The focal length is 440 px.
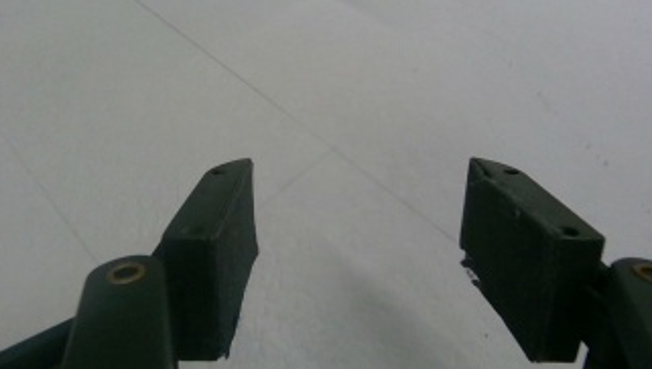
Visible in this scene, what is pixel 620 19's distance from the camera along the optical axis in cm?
22.8

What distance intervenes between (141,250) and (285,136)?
0.228ft

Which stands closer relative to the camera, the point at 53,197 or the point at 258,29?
the point at 53,197

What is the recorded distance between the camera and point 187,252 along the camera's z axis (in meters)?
0.071

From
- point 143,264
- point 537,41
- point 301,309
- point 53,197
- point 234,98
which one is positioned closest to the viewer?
point 143,264

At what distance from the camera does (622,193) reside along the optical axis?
168mm

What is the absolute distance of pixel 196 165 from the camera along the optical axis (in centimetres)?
17.2

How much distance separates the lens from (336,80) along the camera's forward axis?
20.0 cm

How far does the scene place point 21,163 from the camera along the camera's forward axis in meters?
0.172

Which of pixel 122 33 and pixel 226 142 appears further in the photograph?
pixel 122 33

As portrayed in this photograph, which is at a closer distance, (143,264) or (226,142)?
(143,264)

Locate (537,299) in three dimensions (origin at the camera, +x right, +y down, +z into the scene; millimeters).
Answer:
(36, 20, 76)

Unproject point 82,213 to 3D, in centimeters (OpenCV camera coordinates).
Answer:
(-8.9, 1.1, 16.0)

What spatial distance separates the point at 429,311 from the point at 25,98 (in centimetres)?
19.2

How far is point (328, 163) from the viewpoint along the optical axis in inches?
6.82

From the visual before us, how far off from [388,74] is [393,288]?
10.3 cm

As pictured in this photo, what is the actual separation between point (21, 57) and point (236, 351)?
18.1cm

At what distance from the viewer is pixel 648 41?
21.8 centimetres

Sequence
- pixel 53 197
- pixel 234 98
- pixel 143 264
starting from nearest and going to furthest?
pixel 143 264
pixel 53 197
pixel 234 98

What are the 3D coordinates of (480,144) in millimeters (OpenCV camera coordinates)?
(63, -16, 179)

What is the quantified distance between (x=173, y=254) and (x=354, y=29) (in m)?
0.179

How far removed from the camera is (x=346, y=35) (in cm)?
21.8

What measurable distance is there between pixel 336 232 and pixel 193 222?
0.086 metres
